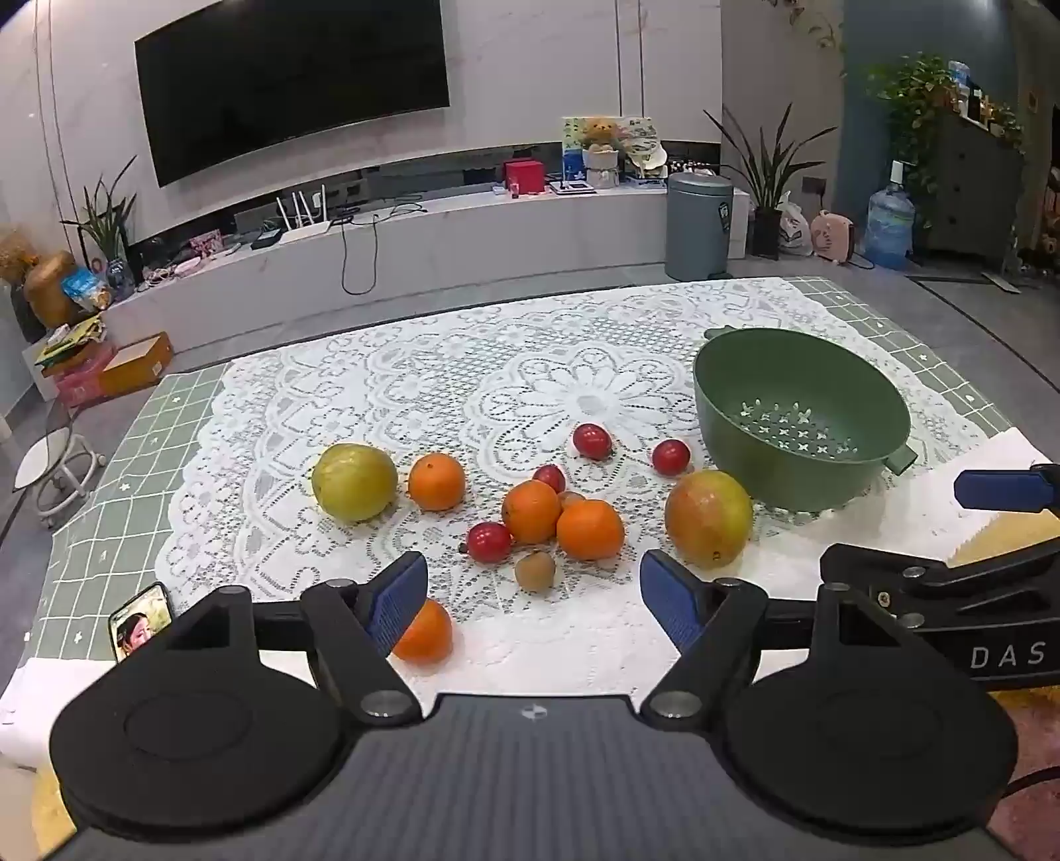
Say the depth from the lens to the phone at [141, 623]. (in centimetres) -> 29.1 centimetres.
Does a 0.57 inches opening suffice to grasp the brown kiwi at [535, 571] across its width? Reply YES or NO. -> NO.
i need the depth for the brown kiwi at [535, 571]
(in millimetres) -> 322 millimetres.
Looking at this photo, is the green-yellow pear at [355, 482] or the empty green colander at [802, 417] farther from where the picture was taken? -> The empty green colander.
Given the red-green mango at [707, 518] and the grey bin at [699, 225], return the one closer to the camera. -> The red-green mango.
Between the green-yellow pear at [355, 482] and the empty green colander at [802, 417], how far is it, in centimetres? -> 42.2 centimetres.
